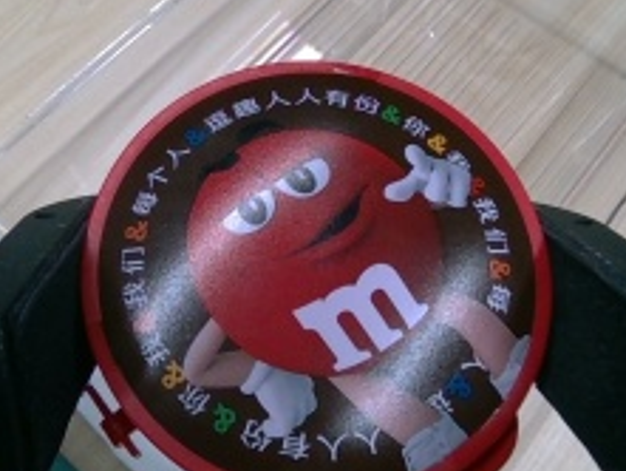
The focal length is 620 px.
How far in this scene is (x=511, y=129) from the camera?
29.1 centimetres

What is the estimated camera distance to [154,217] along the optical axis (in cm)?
8.8

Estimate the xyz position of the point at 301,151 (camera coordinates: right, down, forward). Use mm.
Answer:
(-2, -13, 93)

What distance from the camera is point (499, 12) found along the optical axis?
31.4 cm

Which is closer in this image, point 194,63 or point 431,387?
point 431,387

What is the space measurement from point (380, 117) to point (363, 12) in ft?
0.764

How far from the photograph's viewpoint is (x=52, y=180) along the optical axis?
267 mm

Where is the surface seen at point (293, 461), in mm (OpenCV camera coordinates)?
(-3, 30, 80)

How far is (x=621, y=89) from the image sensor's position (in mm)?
303

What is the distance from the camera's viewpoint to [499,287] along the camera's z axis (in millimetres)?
90

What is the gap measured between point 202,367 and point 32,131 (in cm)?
23.3

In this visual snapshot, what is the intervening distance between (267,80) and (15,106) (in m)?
0.229

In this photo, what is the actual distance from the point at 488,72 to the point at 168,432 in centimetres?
26.5

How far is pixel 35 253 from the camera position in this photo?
0.080 meters

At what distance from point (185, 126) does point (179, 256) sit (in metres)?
0.020

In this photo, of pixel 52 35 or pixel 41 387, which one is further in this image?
pixel 52 35

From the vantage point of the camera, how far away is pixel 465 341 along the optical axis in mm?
87

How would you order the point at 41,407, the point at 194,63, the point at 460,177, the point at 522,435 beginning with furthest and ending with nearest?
the point at 194,63 → the point at 522,435 → the point at 460,177 → the point at 41,407

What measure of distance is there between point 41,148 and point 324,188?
0.223 metres

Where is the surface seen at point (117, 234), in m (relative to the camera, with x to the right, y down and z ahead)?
(-0.028, 0.000, 0.087)

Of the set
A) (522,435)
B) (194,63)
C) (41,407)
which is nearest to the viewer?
(41,407)

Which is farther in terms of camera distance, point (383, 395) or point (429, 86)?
point (429, 86)

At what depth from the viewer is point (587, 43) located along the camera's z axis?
31.1 cm
